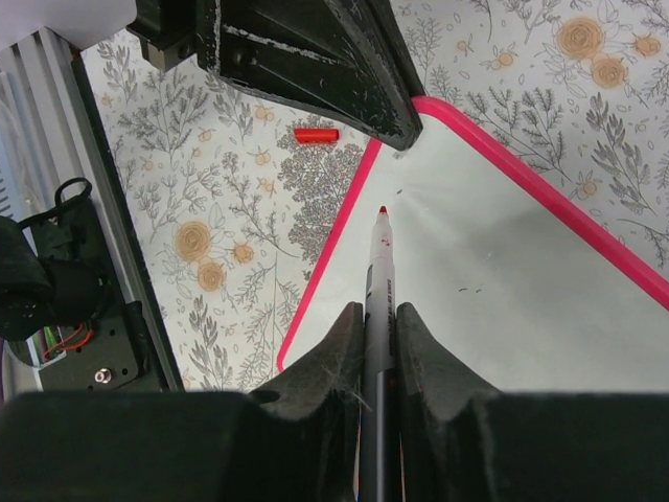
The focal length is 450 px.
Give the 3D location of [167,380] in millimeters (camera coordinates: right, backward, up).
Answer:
(-157, -447, -123)

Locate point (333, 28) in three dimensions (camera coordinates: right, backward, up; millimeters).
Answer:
(0, -159, 78)

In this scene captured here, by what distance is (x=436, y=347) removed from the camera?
10.1 centimetres

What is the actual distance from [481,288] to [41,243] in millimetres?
473

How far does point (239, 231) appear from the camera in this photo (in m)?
0.445

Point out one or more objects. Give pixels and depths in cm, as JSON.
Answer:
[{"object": "small red cap", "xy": [315, 133], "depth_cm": 42.8}, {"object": "red marker", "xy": [381, 261], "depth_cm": 16.2}]

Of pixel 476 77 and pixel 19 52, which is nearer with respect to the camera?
pixel 476 77

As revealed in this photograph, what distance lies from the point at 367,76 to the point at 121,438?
156mm

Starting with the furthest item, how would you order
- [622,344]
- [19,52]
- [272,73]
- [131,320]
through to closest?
[19,52]
[131,320]
[272,73]
[622,344]

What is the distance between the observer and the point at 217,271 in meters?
0.445

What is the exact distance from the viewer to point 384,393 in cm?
10.2

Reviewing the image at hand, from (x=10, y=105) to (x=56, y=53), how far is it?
77mm

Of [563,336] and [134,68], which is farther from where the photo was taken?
[134,68]

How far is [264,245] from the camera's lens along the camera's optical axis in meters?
0.435

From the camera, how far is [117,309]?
0.461 meters

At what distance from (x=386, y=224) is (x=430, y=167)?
0.031 m

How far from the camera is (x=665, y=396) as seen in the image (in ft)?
0.102

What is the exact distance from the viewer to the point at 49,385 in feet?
1.561
